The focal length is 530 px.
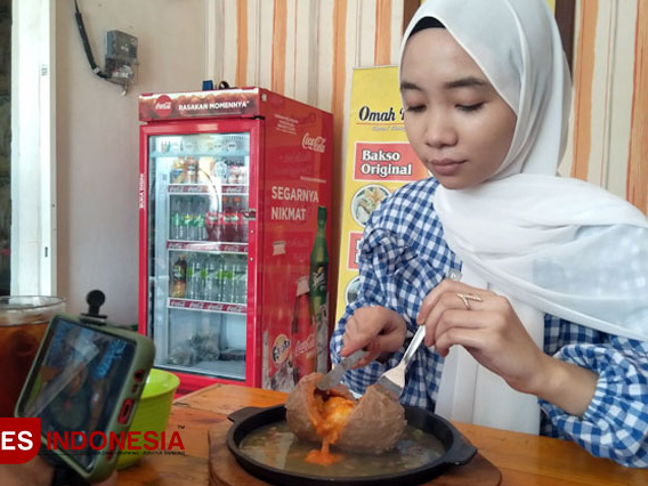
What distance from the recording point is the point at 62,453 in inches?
23.1

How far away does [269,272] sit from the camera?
3.06m

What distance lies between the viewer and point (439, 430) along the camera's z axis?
0.84 metres

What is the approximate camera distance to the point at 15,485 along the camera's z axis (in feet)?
1.93

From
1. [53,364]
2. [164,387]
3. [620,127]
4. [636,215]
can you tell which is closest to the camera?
[53,364]

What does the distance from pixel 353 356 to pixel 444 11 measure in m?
0.68

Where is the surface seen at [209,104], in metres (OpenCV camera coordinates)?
(-0.63, -0.76, 2.98)

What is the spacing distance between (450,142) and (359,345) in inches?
17.4

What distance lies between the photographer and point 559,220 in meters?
1.03

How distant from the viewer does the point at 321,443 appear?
0.84 meters

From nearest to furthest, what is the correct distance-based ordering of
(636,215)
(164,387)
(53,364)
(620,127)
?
(53,364) → (164,387) → (636,215) → (620,127)

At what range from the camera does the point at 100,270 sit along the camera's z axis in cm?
330

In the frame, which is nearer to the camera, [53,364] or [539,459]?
[53,364]

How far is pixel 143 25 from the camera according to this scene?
356 centimetres

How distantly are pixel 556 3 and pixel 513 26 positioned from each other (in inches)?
97.4

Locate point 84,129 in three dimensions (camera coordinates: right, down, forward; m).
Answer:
(-1.38, -0.66, 3.16)

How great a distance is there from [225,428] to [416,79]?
704 mm

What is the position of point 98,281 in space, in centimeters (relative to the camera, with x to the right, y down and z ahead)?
(-135, 23, 328)

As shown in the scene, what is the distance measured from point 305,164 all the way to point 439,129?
2431 millimetres

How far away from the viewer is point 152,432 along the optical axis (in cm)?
83

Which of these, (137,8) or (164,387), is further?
(137,8)

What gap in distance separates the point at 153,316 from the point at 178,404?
230 cm
